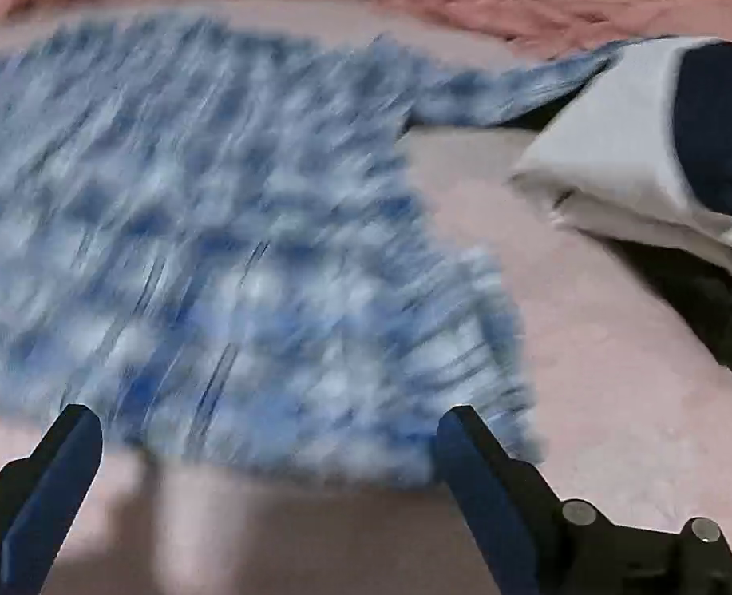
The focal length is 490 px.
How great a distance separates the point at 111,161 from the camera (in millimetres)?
291

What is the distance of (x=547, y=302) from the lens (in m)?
0.24

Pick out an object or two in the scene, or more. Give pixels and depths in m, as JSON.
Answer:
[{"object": "bed", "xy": [629, 418], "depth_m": 0.182}]

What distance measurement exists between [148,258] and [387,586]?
0.604ft

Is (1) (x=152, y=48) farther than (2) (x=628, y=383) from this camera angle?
Yes

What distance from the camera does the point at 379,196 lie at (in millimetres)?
264

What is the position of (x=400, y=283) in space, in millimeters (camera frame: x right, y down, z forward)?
(15, -6, 213)

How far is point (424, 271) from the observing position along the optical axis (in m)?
0.22

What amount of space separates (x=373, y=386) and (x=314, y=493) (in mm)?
45

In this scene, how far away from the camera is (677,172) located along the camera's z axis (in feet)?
0.69

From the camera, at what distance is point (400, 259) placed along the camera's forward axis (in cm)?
22.6

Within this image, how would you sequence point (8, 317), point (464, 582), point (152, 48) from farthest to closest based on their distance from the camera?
point (152, 48) → point (8, 317) → point (464, 582)

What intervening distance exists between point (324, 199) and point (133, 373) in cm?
16.2

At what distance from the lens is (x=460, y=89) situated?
41.9 cm

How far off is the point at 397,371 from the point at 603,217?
0.588 feet

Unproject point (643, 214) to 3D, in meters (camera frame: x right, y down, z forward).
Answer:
(0.153, -0.042, 0.234)

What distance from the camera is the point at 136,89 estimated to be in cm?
40.5

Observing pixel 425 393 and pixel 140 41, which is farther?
pixel 140 41
